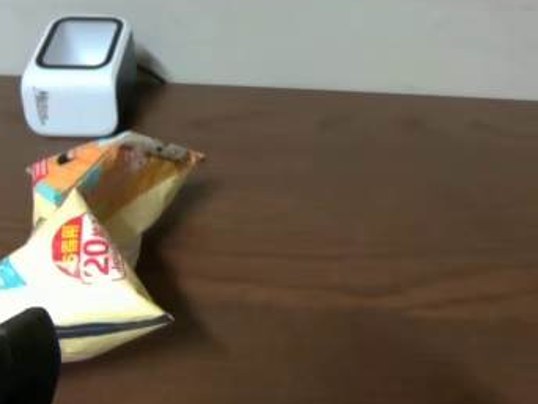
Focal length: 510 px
- the yellow snack bag located at [66, 272] side relative to gripper (left/right): left
